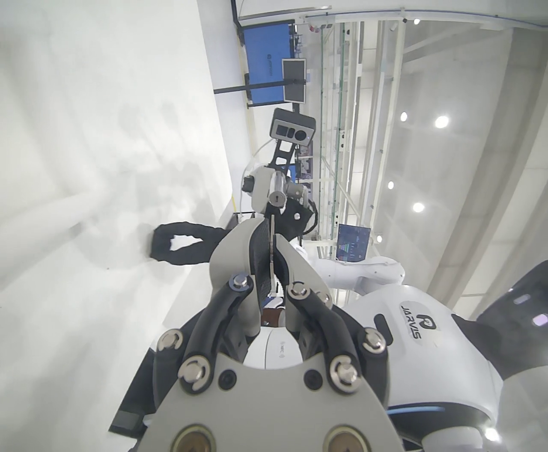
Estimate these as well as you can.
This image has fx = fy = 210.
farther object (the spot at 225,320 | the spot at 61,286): the spot at 61,286
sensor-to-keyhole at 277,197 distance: 21 cm
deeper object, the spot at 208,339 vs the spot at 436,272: the spot at 436,272
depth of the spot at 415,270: 436 cm
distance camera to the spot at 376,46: 388 cm
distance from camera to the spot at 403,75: 394 cm
